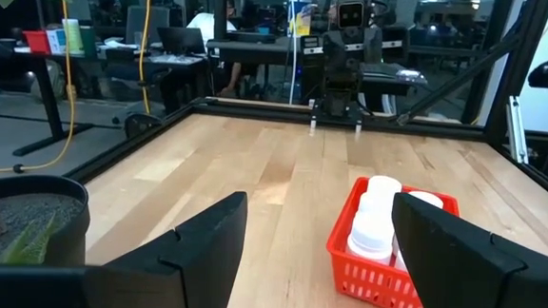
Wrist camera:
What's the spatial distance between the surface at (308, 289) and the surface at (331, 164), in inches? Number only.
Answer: 12.0
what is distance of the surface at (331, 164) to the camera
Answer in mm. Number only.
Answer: 572
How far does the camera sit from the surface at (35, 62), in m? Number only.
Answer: 2.533
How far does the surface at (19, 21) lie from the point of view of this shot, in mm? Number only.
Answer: 2832
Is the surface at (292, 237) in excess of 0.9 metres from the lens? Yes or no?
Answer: no
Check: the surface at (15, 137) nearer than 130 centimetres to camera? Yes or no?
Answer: no
